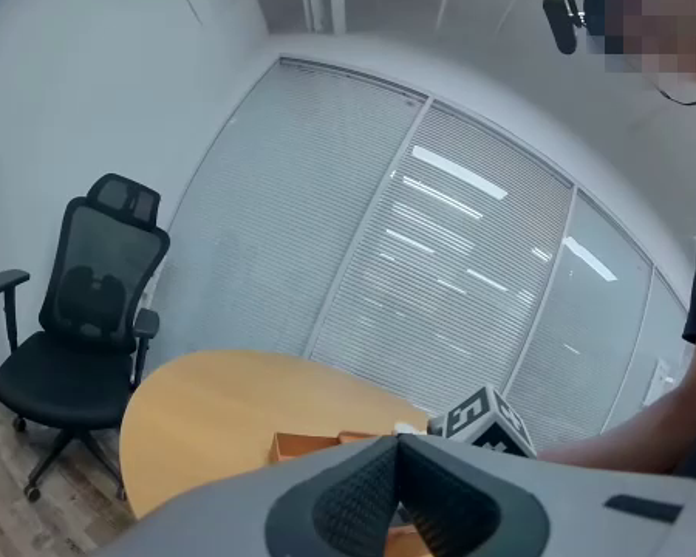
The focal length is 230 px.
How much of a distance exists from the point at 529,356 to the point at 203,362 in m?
1.512

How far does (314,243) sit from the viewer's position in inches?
47.88

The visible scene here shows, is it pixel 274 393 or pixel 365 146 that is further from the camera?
pixel 365 146

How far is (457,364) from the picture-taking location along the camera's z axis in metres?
1.071

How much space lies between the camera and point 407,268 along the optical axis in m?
1.149

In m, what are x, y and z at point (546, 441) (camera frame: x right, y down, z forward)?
(1.252, 1.032, 0.932)

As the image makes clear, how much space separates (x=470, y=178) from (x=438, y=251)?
1.573 ft

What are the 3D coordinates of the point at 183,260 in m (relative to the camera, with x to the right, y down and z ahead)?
(-0.977, -0.127, 1.298)

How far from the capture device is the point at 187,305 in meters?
1.273

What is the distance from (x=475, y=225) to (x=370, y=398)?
1.021 meters

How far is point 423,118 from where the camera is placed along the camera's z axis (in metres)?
1.231

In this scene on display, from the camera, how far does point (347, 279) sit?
1.176 m

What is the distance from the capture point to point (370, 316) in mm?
1145

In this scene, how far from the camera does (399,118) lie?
1.248 metres

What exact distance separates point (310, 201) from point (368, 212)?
31.6 centimetres

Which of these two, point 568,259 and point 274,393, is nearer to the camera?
point 274,393

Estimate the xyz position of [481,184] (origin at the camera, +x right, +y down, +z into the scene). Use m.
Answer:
(0.725, -0.552, 1.153)

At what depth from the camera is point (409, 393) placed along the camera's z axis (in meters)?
1.084

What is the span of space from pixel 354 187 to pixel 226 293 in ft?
2.902

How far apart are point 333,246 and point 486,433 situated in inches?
43.89

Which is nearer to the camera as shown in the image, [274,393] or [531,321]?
[274,393]
